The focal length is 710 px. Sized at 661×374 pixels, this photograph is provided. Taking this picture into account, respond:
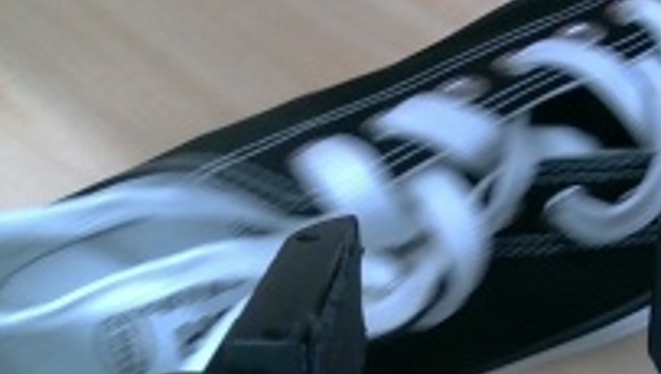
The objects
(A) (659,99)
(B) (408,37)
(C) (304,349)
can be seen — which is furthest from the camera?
(B) (408,37)

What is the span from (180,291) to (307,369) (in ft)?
0.356

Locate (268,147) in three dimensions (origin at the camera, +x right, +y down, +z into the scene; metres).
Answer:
(-0.014, -0.009, 0.178)

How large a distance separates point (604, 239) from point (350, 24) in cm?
9.6

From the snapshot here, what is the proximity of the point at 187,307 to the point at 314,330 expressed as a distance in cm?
10.7

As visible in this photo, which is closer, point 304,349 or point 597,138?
point 304,349

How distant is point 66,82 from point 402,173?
109 mm

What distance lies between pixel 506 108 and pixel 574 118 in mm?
18

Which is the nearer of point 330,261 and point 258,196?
point 330,261

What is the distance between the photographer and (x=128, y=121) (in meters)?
0.217

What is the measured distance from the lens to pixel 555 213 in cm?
17.1

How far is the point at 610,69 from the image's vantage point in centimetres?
17.1

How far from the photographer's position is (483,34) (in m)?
0.188

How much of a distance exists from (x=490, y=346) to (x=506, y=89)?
65mm

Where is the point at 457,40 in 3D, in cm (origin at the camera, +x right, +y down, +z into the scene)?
(3.5, -4.0, 19.2)

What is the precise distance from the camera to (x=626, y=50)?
6.81 inches

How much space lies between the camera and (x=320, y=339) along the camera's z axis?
76 millimetres

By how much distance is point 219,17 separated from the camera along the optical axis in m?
0.218

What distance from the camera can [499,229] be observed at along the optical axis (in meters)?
0.172

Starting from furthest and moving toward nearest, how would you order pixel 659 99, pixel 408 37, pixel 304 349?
1. pixel 408 37
2. pixel 659 99
3. pixel 304 349

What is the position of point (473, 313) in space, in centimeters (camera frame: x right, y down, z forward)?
(3.6, 3.2, 17.5)

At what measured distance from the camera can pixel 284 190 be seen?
17.5cm

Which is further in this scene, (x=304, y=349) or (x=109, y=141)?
(x=109, y=141)
